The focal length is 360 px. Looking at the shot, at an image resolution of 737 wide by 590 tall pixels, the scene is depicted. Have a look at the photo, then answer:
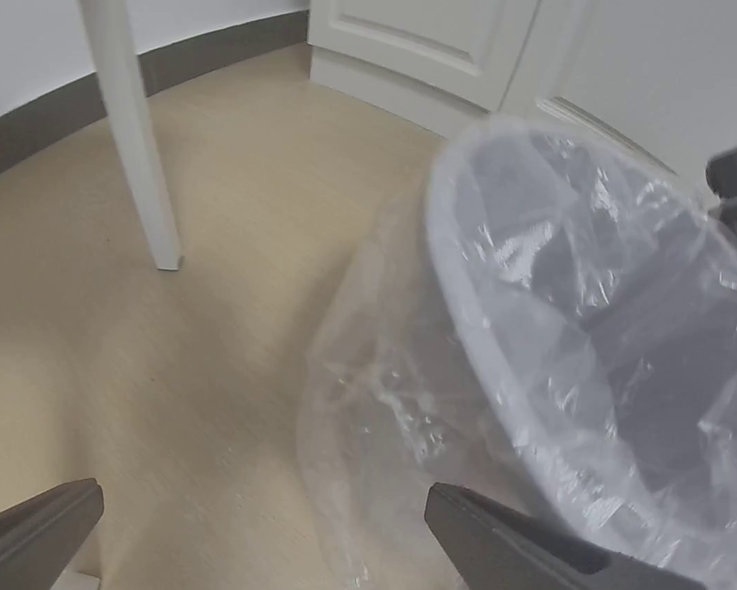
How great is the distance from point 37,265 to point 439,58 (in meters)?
0.688

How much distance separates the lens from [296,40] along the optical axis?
0.877m

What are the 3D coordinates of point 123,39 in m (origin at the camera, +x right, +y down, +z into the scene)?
(-0.154, -0.184, 0.176)

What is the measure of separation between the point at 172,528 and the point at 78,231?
1.235 ft

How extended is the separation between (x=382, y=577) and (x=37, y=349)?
1.269 feet

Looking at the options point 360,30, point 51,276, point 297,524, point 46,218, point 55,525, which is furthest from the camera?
point 360,30

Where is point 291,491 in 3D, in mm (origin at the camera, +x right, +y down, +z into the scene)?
(-55, 158, 259)

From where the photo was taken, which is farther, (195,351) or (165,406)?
(195,351)

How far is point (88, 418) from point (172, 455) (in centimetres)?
8.9

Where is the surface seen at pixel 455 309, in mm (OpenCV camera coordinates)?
(24, 4, 99)

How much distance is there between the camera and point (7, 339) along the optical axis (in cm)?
24.7

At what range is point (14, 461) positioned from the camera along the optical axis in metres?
0.190

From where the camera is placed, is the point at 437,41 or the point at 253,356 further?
the point at 437,41

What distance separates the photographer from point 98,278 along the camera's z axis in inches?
12.70

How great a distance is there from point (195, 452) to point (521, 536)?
26.8 centimetres

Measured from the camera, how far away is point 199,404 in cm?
27.8

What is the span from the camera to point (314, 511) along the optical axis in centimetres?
25.5

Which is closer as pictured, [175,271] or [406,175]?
[175,271]

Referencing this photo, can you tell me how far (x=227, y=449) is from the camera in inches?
10.36

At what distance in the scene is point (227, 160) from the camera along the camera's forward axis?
19.56 inches

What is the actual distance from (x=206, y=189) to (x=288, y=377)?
0.976ft

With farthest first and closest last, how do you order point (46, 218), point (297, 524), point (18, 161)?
1. point (18, 161)
2. point (46, 218)
3. point (297, 524)

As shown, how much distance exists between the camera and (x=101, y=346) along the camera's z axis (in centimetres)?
28.0
